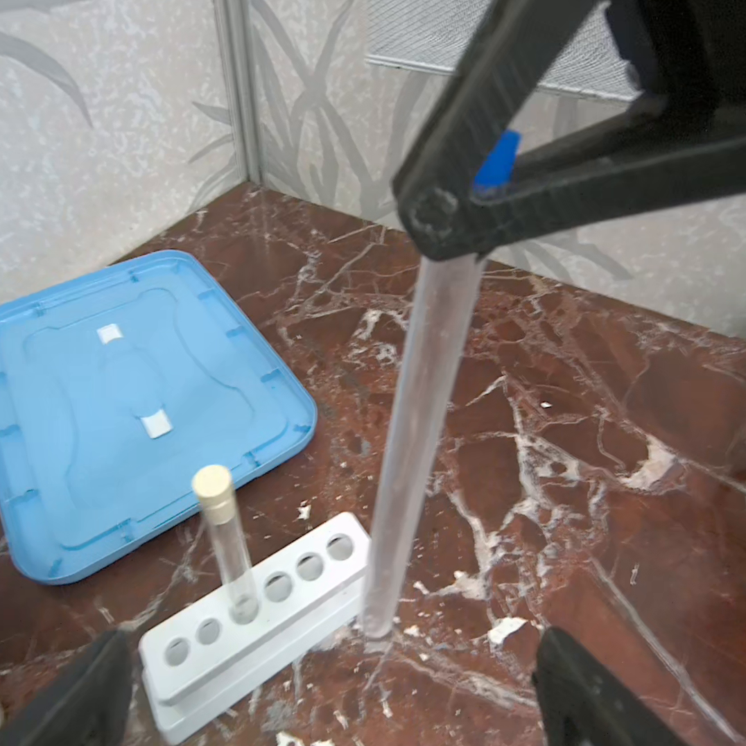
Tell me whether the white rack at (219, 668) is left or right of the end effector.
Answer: Hmm, left.
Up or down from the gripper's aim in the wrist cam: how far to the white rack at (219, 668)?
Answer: Just 15.3 centimetres down.
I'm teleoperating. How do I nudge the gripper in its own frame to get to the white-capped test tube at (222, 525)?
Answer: You'd move 4.7 centimetres left, 5.3 centimetres down and 9.7 centimetres forward.
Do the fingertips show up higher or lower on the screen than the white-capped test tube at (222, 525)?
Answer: The fingertips are lower in the image.
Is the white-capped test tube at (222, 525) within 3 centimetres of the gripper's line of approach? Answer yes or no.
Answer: No
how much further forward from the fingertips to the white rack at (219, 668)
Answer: 10.3 centimetres.
